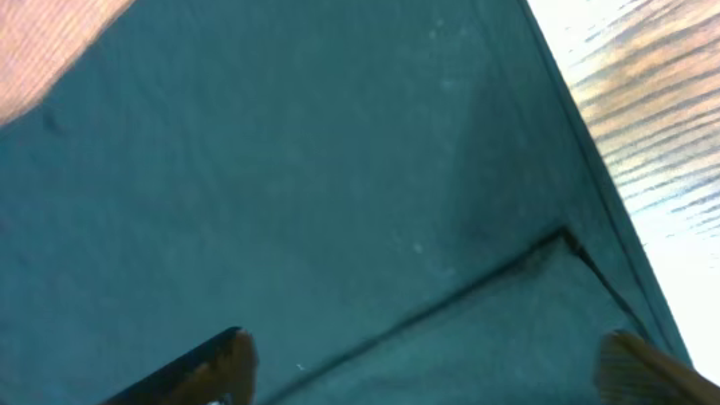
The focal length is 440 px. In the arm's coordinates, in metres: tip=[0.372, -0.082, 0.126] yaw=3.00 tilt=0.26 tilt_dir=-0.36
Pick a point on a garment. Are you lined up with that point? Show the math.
Garment: at (305, 146)
Where the gripper would land: (493, 169)
Error right in the image ≈ -0.103 m
Error up in the image ≈ 0.002 m
Image right, in the arm's axes = (cos(yaw), sin(yaw)) = (cos(3.00), sin(3.00)) = (-0.990, 0.141)
Image up, in the arm's axes = (-sin(yaw), cos(yaw)) = (-0.141, -0.990)
Move = error right × image right + error up × image up = -0.103 × (-0.990, 0.141) + 0.002 × (-0.141, -0.990) = (0.102, -0.017) m
Goal = tip + move = (0.372, -0.082) + (0.102, -0.017) = (0.474, -0.099) m
Length of the move = √(0.102² + (-0.017)²) = 0.103 m
Lined up (within 0.02 m)? 0.103 ≥ 0.02, so no
